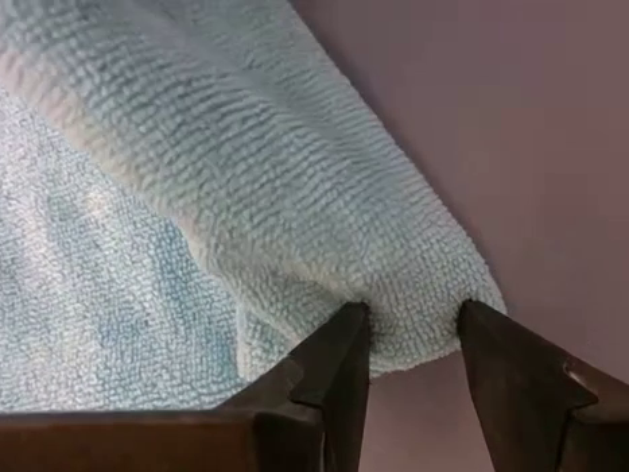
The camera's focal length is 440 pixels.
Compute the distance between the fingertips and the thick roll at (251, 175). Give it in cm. 5.4 centimeters.
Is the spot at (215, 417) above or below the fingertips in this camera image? Below.
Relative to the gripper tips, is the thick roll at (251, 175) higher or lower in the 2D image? Higher.
